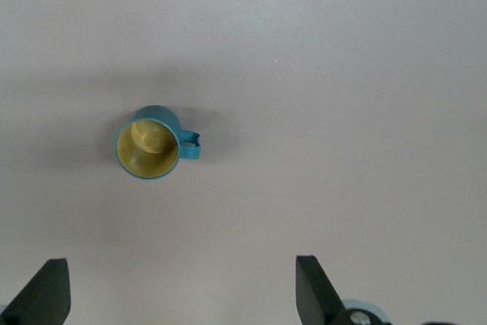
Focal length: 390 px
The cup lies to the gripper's left.
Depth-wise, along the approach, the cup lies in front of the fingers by 401 millimetres.
